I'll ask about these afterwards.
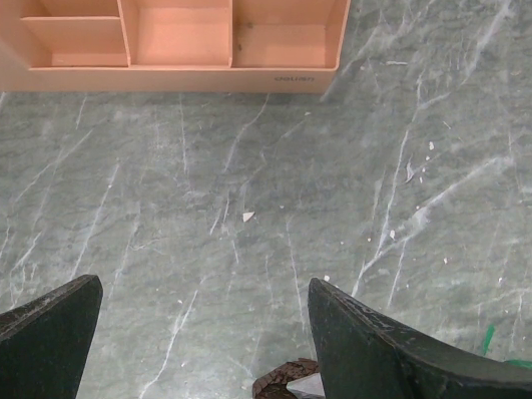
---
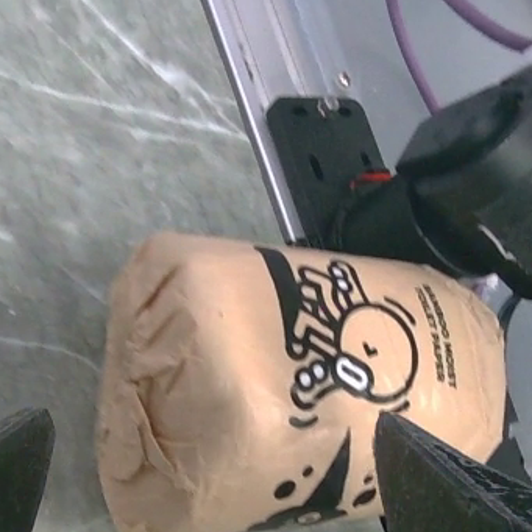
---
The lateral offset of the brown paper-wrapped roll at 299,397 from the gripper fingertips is 0.018 m to the right.
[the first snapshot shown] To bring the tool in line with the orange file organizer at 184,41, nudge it left.
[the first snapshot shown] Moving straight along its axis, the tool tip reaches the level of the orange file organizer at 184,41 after 0.251 m.
